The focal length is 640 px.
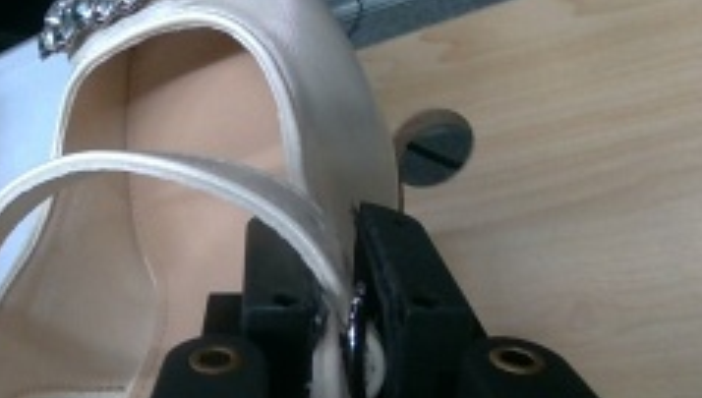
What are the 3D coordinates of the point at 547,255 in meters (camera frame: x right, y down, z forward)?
(0.092, 0.027, 0.320)

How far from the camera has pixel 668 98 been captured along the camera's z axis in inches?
12.98

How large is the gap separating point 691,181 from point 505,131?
90 millimetres

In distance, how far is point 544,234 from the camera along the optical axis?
326 millimetres

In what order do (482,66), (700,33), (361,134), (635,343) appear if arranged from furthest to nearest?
(482,66) > (700,33) > (635,343) > (361,134)

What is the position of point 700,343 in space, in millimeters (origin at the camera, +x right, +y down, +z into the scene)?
(142, 60, 280)

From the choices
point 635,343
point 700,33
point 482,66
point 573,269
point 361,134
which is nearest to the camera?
point 361,134

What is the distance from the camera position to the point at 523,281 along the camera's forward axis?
320 millimetres

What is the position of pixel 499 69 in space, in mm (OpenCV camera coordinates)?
(81, -72, 376)

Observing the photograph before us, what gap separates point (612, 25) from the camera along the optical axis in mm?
359

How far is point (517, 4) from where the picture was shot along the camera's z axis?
15.34 inches

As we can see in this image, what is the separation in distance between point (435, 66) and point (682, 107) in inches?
5.20

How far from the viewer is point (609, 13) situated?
14.29 inches

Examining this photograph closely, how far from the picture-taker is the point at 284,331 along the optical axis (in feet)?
0.254

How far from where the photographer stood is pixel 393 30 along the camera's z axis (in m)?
1.240

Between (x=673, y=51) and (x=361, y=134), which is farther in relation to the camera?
(x=673, y=51)

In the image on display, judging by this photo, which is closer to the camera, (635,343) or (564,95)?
(635,343)

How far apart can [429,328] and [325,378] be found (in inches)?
0.63

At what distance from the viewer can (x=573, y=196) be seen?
0.328m

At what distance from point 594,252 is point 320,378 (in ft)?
0.847

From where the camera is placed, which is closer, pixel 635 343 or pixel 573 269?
pixel 635 343

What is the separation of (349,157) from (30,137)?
0.178m
